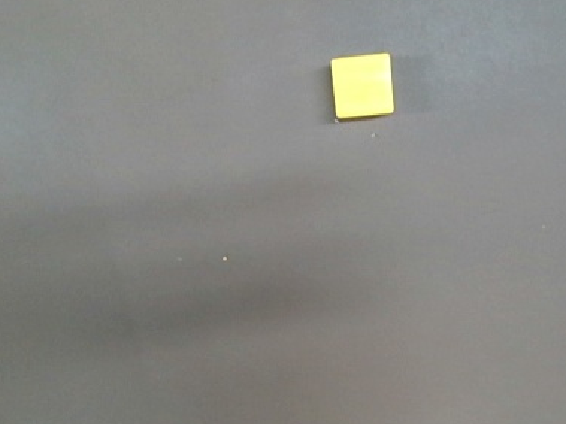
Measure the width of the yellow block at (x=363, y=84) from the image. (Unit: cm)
About 5.2 cm.
